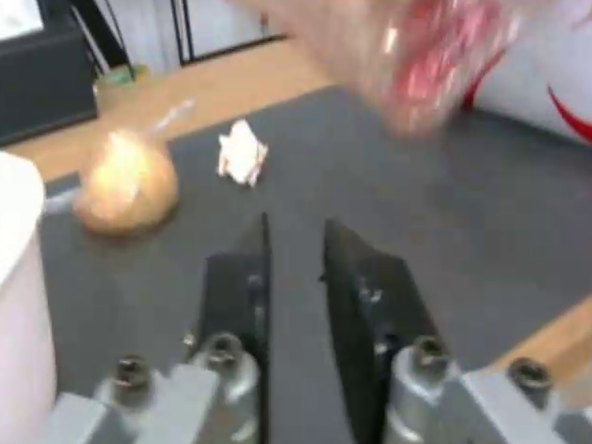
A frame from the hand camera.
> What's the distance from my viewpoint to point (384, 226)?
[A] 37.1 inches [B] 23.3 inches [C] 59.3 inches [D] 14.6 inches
D
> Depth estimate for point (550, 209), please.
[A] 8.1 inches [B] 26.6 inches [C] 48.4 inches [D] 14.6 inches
D
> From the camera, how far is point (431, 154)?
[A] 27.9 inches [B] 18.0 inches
B
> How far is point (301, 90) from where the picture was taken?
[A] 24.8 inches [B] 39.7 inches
A
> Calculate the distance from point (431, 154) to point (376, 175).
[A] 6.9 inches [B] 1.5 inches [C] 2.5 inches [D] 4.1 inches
C
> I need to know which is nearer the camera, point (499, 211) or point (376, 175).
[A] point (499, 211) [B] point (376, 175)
A
